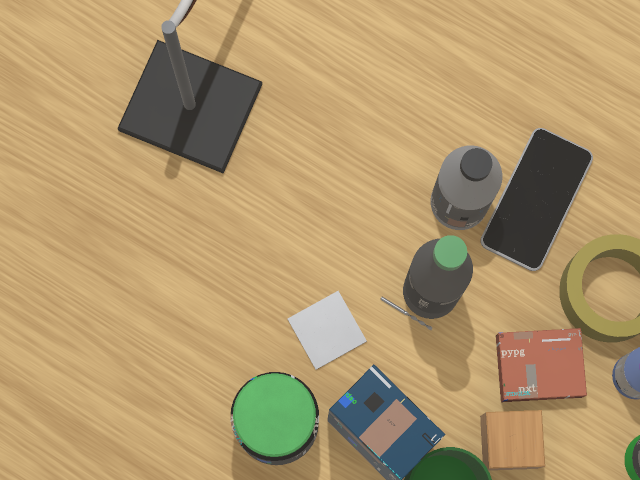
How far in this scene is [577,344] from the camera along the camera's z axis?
159.2cm

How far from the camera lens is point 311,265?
1633 millimetres

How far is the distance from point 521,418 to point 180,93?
0.484m

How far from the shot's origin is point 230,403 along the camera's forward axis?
1.605 meters

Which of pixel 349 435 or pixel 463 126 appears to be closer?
pixel 349 435

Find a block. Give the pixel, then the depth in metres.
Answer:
(512, 440), 1.544 metres

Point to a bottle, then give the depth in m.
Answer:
[437, 277], 1.454 m

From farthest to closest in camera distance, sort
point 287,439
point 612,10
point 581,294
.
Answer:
point 612,10 > point 581,294 > point 287,439

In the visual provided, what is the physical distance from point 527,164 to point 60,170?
50.1cm

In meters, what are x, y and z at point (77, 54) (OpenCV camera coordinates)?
(-0.264, -0.202, 1.675)

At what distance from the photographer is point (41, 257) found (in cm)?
163.3

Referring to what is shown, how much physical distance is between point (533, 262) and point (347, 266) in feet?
0.645

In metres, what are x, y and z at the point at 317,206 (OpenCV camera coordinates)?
(-0.003, -0.036, 1.645)

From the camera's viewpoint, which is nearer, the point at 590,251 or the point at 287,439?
the point at 287,439

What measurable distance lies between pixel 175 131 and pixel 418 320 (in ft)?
1.076

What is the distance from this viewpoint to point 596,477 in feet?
5.228

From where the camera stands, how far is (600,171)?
165.5 centimetres

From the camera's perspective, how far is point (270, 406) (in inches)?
58.46

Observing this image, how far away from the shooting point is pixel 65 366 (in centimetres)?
161.1
